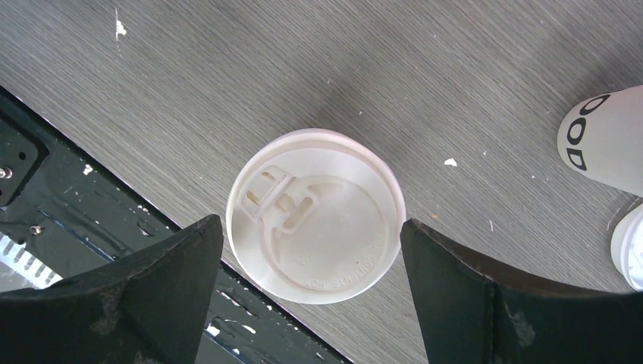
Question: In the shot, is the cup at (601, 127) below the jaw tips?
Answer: no

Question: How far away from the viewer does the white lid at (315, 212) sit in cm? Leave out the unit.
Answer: 15.5

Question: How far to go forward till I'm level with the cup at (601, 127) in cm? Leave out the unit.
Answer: 8.1

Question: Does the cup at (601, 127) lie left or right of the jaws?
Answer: right

